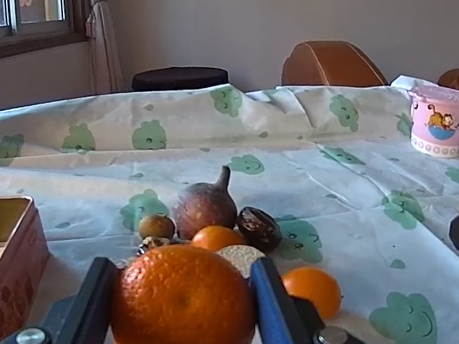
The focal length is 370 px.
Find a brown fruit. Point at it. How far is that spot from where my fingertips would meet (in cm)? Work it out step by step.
Where the fingertips would meet: at (181, 269), depth ≈ 13.1 cm
Brown fruit: at (204, 205), depth ≈ 26.1 cm
Forward = object depth - fingertip depth = 26.1 - 13.1 = 13.0 cm
Right of the fingertips ≈ 1.6 cm
Down from the fingertips ≈ -1.2 cm
Total distance = √(forward² + right² + down²) = √(13.0² + 1.6² + (-1.2)²) = 13.2 cm
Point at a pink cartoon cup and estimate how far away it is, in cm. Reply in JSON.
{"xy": [439, 112], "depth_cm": 40.0}
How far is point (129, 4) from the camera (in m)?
2.459
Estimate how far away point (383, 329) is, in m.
0.181
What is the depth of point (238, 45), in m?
2.449
